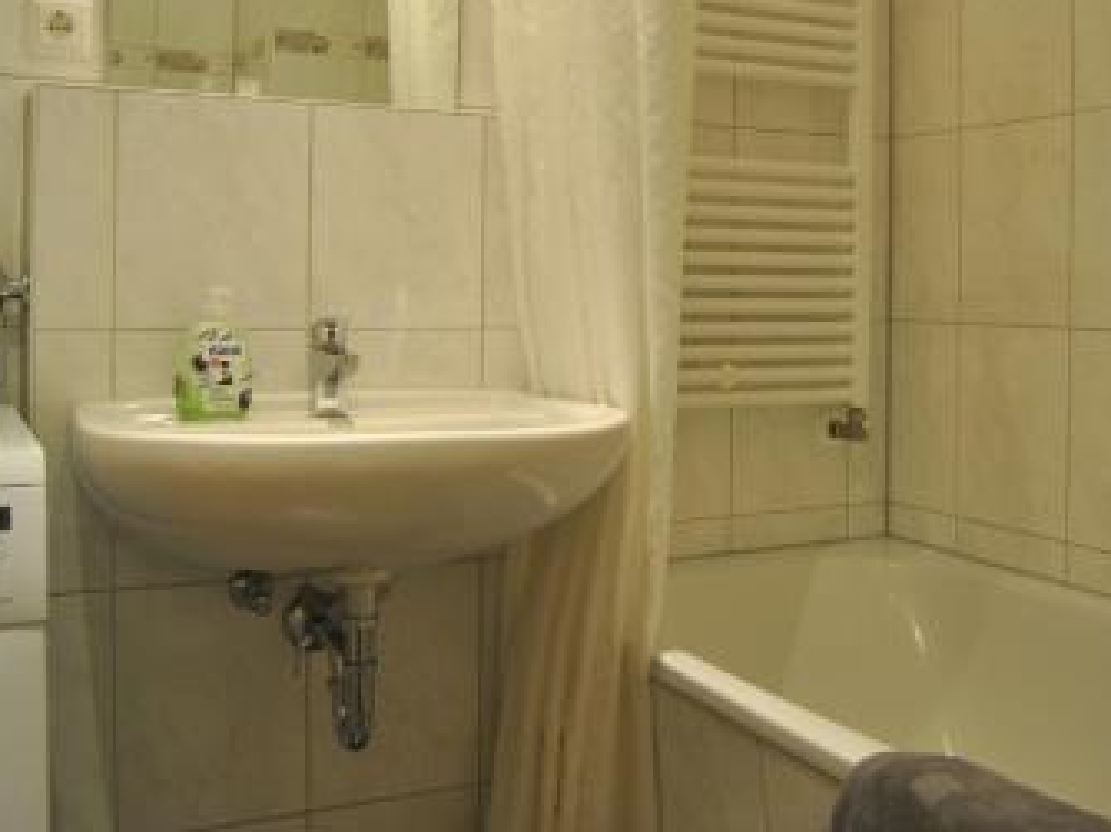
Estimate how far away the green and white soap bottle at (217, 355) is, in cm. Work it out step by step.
Endpoints: (213, 289), (212, 420)
Real size ≈ 16.4 cm
Apparent size = √((213 - 212)² + (420 - 289)²) = 131 px
Focal length ≈ 1180 px
Depth = focal length × real size / apparent size = 1180 × 16.4 / 131 = 147.7 cm
